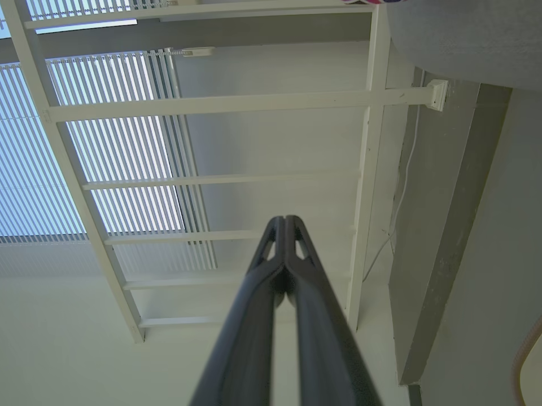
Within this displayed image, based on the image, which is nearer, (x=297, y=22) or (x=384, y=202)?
(x=297, y=22)

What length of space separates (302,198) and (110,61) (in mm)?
665

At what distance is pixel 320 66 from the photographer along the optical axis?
0.702 metres

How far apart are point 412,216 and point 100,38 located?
969 mm

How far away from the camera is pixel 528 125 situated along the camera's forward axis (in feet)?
1.568

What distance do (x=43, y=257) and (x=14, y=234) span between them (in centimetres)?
13.6

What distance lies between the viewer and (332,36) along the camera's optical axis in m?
0.674

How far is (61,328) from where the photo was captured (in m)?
1.048

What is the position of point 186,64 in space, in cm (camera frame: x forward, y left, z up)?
(71.5, 22.0, 36.2)

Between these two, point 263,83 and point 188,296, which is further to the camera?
point 188,296

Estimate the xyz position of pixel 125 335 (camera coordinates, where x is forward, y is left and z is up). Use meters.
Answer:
(1.038, 0.549, -0.500)

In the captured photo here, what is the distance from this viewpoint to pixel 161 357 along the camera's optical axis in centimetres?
100.4

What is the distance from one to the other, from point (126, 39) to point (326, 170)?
64.1 centimetres

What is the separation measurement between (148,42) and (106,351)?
1.054 m

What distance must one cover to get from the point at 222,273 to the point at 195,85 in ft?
2.217

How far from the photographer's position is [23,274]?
3.750 ft

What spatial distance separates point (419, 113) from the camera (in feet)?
2.322

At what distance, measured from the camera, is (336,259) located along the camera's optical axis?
3.298 feet

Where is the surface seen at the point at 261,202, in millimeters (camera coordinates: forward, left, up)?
(910, 30, 4)

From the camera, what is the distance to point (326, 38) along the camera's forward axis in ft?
2.220

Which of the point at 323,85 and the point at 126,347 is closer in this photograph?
the point at 323,85
